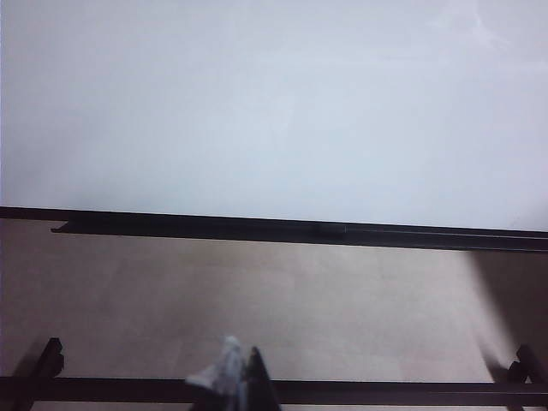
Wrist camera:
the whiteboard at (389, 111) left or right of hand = right
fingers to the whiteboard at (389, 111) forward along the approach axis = 330 mm
